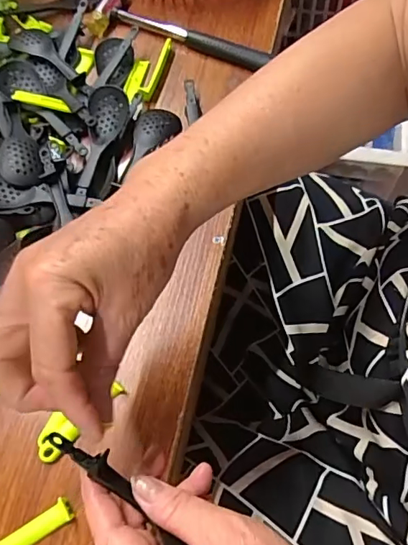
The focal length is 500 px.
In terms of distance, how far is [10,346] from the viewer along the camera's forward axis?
0.869ft

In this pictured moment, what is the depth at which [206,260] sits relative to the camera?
1.449 ft

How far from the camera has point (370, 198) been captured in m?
0.546

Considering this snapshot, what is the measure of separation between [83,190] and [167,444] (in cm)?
23.1

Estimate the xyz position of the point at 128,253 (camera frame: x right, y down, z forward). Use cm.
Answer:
(-3.9, -1.0, 26.8)

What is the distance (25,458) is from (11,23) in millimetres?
452

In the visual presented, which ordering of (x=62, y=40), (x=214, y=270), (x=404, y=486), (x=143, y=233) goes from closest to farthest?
1. (x=143, y=233)
2. (x=404, y=486)
3. (x=214, y=270)
4. (x=62, y=40)

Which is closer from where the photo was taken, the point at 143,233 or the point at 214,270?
the point at 143,233

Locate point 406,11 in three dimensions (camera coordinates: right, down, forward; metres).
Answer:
(0.127, -0.164, 0.307)

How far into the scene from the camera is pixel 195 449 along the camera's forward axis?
0.479 m

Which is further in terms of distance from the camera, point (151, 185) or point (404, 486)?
point (404, 486)

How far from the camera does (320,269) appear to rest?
1.745 feet

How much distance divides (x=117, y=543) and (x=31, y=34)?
0.488 m

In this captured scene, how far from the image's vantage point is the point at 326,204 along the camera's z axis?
53.3 cm

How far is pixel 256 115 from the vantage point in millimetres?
304

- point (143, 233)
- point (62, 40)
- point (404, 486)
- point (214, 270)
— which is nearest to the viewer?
point (143, 233)

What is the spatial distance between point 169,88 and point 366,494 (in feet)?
1.384

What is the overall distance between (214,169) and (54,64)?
31.1cm

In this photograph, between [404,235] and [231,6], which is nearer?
[404,235]

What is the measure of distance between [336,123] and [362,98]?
0.073ft

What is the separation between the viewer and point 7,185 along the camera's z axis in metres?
0.451

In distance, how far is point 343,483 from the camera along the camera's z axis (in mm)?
426

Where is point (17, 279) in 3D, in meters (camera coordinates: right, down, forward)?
(-0.096, 0.004, 0.267)
